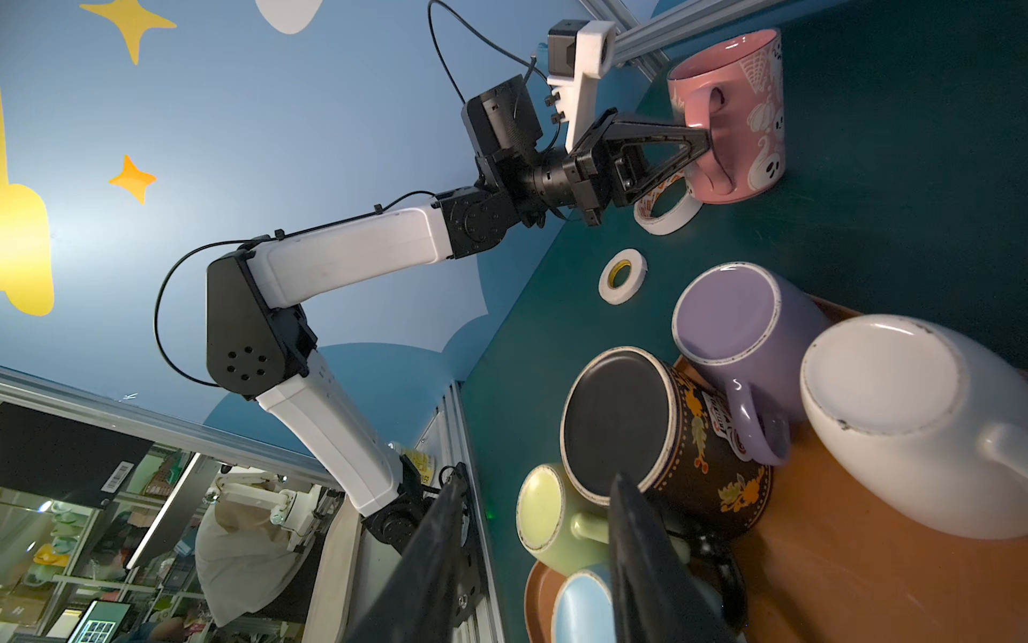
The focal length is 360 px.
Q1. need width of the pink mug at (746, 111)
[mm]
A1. 82 millimetres.

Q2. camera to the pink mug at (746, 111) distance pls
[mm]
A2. 294 millimetres.

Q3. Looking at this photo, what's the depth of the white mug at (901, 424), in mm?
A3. 144 millimetres.

